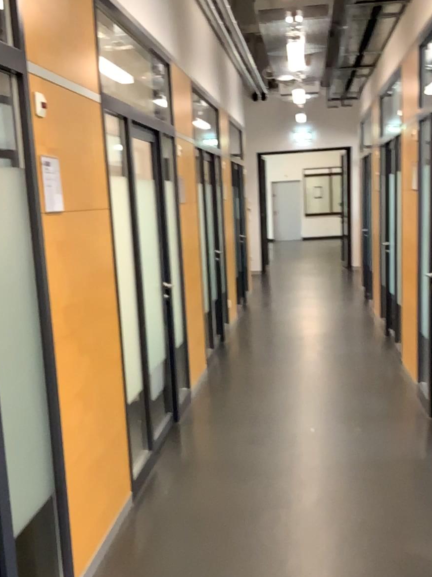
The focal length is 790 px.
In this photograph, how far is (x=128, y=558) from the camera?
3576 mm

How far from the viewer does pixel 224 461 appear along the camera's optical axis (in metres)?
4.86

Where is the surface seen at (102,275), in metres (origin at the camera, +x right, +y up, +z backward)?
(-0.50, 0.05, -3.51)

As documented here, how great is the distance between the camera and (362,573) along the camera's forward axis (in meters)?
3.29

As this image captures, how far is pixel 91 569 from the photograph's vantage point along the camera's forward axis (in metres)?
3.34

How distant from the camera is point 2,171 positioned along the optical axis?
9.42 feet

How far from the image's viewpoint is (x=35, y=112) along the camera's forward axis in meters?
3.21

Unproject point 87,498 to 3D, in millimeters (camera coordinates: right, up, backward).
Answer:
(-541, -882, -3294)

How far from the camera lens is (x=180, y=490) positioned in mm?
4407

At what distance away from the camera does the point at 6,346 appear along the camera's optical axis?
2686 mm

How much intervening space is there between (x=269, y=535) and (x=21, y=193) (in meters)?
1.96

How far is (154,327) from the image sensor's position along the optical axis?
4.87 metres

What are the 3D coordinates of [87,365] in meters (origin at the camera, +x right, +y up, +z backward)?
(-0.55, -0.32, -3.37)
